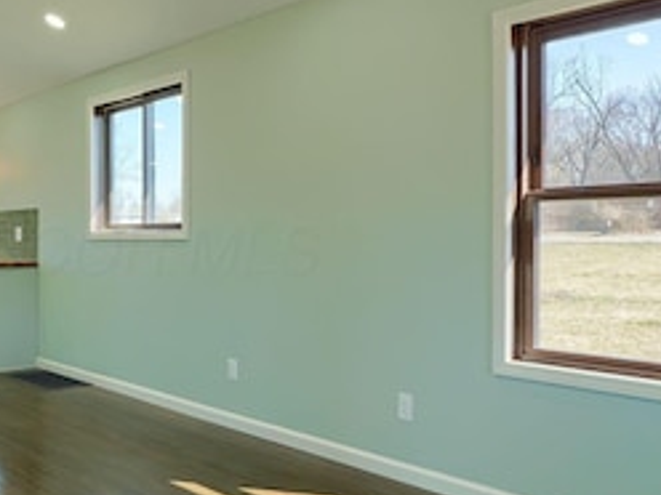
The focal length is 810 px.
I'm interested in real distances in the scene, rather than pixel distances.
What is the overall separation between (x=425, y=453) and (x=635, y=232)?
1341 mm

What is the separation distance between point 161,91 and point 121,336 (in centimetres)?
183

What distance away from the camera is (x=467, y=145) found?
3.76 m

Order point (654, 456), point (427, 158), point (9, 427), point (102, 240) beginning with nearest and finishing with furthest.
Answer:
point (654, 456), point (427, 158), point (9, 427), point (102, 240)

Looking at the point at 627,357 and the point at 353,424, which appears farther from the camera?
the point at 353,424

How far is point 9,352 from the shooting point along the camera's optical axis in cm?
658

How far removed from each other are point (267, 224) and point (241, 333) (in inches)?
27.9

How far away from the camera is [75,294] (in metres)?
6.35

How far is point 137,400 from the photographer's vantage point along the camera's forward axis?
5625mm

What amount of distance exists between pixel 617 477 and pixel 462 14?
200 centimetres

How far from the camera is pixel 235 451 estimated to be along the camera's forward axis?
4467mm

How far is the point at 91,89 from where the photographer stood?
6106 mm

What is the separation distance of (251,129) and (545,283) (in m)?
1.95

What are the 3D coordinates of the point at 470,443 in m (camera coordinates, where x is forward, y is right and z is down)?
(3.78, 0.57, 0.86)

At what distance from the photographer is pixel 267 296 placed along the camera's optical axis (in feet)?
15.5

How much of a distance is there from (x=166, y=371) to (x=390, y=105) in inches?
98.9

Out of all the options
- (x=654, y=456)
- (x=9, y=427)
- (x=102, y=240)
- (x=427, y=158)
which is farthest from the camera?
(x=102, y=240)

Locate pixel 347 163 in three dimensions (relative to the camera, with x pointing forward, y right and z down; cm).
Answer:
(424, 5, -43)

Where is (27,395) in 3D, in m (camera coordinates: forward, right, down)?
(5.66, -2.24, 1.10)

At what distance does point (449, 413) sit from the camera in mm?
3850

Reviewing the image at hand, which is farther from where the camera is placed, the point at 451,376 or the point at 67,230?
the point at 67,230

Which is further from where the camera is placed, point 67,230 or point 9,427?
point 67,230

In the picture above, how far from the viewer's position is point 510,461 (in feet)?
12.0
